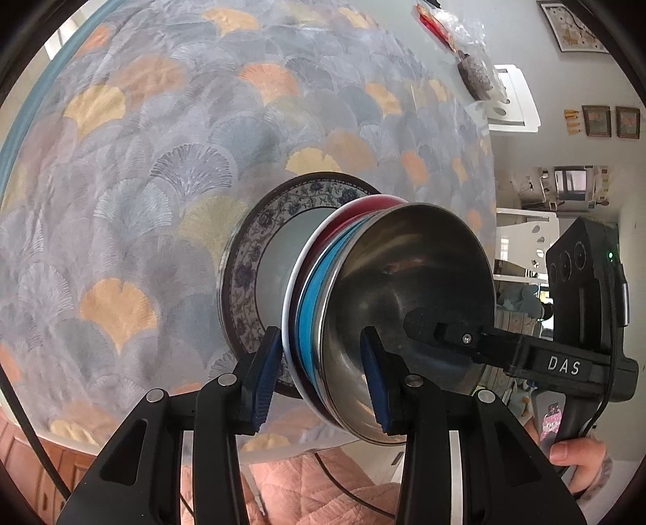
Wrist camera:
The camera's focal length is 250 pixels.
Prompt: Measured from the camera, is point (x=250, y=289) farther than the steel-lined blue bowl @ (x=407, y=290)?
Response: Yes.

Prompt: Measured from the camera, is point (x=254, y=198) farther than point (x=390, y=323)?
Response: Yes.

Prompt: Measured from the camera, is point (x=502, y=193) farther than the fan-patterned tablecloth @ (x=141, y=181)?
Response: Yes.

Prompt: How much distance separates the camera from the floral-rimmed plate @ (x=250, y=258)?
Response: 6.0 in.

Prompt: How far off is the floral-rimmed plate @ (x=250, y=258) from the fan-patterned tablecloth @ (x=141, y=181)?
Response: 3.6 in.

